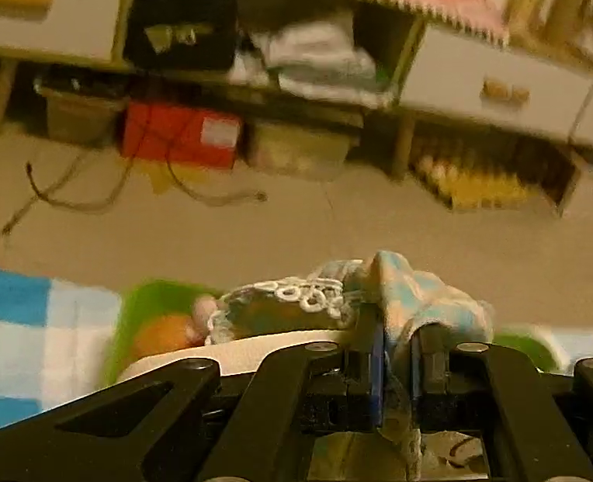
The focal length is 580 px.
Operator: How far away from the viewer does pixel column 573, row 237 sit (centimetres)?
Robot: 129.5 centimetres
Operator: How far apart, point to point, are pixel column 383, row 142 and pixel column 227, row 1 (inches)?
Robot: 19.8 inches
